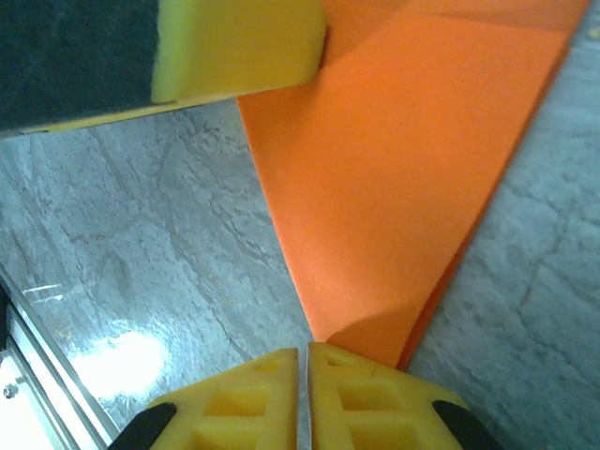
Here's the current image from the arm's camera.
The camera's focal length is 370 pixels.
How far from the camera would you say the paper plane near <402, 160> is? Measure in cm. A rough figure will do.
7
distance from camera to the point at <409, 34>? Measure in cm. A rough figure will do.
7
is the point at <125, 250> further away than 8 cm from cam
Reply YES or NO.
YES
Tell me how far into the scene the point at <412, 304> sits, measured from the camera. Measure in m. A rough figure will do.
0.08
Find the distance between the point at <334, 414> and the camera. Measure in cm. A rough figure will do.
6
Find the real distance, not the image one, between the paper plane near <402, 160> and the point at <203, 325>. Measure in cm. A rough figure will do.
9
